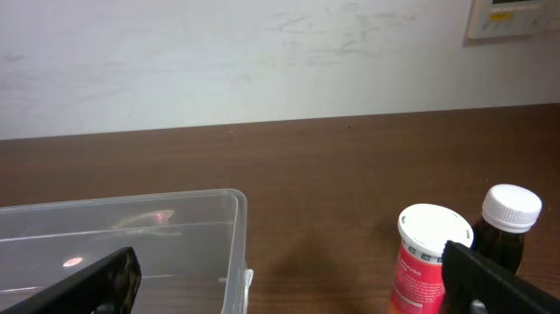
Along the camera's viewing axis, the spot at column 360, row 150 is 19.4 inches out.
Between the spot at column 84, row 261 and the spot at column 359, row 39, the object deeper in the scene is the spot at column 359, row 39.
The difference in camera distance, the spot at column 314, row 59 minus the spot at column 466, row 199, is 8.1 inches.
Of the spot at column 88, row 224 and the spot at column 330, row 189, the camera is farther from the spot at column 330, row 189.
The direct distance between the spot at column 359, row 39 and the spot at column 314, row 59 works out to 3.6 inches.
